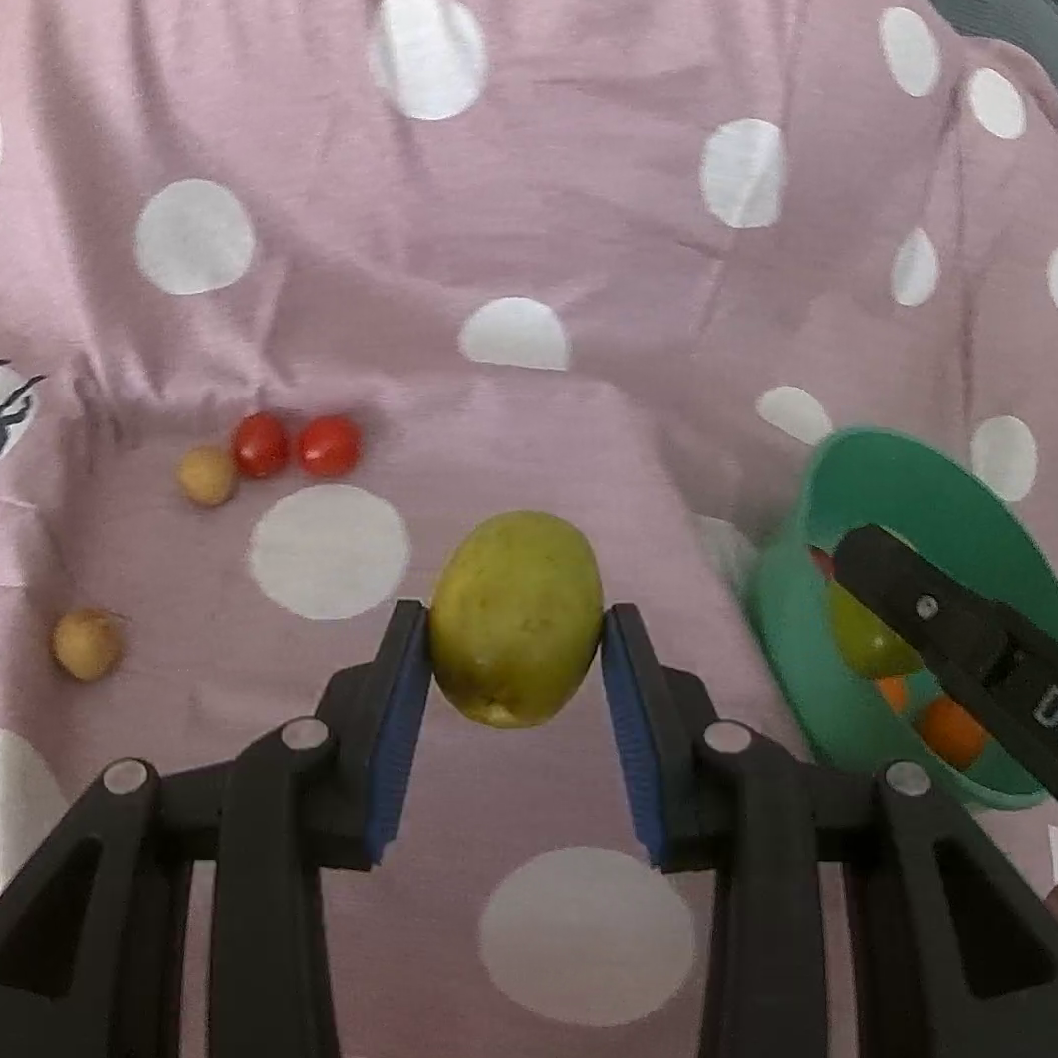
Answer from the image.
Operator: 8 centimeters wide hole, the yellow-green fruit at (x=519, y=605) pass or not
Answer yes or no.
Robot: yes
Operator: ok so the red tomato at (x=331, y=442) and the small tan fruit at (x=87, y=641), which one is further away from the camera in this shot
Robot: the red tomato
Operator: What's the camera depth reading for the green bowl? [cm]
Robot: 29 centimeters
